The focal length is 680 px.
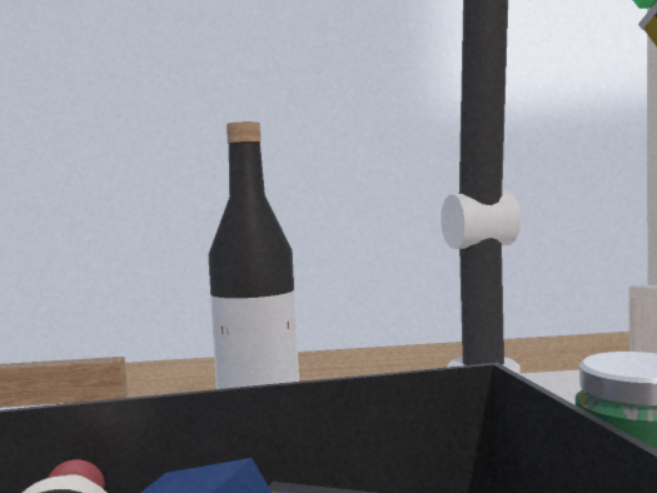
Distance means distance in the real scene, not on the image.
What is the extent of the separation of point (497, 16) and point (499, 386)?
1.393 feet

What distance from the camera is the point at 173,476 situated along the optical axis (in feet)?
1.021

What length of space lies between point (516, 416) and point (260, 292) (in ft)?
0.813

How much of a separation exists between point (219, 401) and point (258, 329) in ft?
0.567

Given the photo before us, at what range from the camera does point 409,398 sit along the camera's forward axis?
1.426 ft

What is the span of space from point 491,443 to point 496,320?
31.9 cm

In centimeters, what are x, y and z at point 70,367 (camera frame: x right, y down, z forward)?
(-86.3, 40.5, 227.0)

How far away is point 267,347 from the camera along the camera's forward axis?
586 mm

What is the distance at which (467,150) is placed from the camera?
73.6cm

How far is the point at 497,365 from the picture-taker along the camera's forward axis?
0.440 meters

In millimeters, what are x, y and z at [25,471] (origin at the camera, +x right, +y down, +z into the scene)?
(-176, 131, 393)

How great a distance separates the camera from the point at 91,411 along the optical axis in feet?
1.306

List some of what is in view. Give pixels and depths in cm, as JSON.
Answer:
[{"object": "bottle", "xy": [252, 277], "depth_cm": 57.9}]

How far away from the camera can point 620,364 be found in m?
0.359

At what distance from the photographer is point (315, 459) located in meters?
0.426
